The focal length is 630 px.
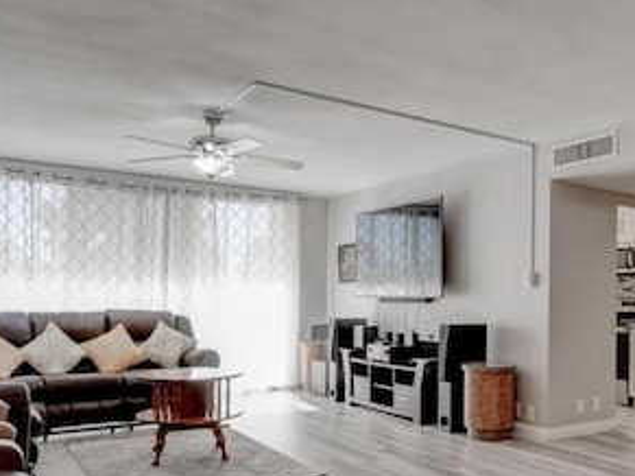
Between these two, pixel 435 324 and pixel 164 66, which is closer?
pixel 164 66

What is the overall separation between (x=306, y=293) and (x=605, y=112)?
16.6 feet

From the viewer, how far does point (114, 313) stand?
6812mm

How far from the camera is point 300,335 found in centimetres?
839

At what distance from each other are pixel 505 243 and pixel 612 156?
1.41 meters

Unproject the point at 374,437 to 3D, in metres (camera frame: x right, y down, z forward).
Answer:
(0.50, 1.69, 5.28)

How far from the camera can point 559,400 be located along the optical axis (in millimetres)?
5001

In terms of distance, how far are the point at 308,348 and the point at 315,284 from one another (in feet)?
3.09

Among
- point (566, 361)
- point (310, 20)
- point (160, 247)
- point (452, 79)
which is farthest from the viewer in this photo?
point (160, 247)

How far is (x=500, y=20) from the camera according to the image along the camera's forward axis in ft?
9.66

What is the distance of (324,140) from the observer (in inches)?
220

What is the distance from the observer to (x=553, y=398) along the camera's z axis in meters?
4.97

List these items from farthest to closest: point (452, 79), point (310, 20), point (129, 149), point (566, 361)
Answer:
point (129, 149) → point (566, 361) → point (452, 79) → point (310, 20)

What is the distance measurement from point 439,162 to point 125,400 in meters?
3.62

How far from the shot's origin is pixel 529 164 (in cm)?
536

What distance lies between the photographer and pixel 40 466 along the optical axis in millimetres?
4878

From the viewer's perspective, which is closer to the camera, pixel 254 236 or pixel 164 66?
pixel 164 66

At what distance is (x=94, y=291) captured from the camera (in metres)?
7.31

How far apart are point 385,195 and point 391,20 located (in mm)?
4511

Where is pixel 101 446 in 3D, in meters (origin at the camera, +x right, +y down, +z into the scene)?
(-1.61, 1.65, 5.36)

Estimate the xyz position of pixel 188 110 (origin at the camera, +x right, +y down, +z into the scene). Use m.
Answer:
(-0.84, -0.88, 4.88)

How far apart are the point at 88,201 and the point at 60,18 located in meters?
4.14

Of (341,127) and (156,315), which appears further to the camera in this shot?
(156,315)
